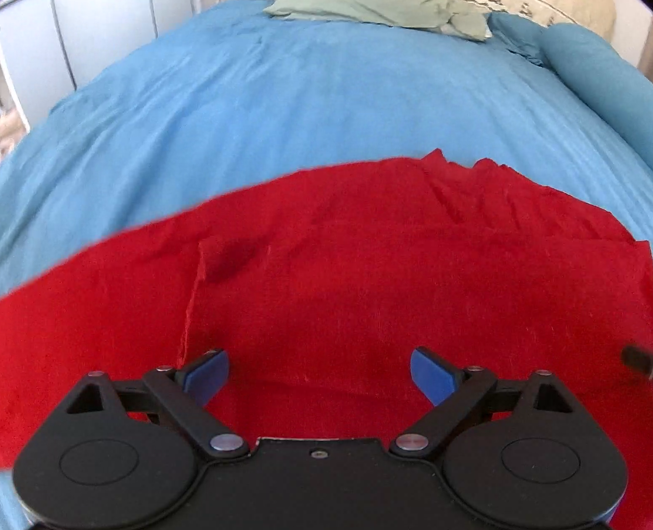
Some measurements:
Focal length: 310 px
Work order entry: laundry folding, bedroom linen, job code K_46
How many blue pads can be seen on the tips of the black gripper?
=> There are two blue pads on the gripper tips.
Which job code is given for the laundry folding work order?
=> The job code for the laundry folding work order is K_46.
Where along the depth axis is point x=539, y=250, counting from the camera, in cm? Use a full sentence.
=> Point x=539, y=250 sits 20.1 cm from the camera.
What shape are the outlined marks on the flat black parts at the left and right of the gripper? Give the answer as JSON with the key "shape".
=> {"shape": "circle"}
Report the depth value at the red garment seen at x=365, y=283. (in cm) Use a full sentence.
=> In this image, the depth of the red garment seen at x=365, y=283 is roughly 17.5 cm.
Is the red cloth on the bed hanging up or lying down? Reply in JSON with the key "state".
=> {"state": "lying down"}
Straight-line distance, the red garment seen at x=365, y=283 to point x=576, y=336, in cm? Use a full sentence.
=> The red garment seen at x=365, y=283 and point x=576, y=336 are 15.3 cm apart.
